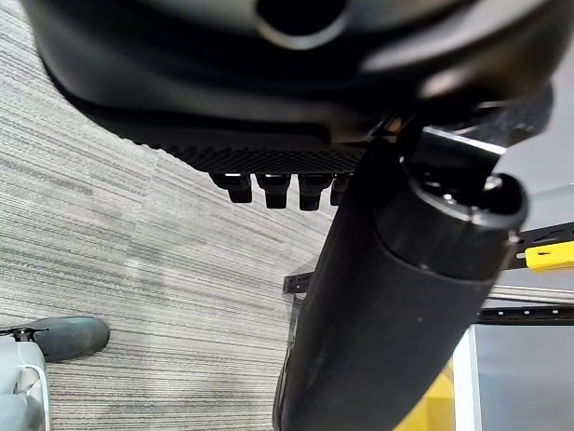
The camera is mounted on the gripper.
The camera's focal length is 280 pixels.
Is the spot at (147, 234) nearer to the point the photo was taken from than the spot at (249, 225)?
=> yes
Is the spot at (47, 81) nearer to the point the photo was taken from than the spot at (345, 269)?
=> no
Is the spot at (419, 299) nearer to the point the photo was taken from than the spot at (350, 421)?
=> yes
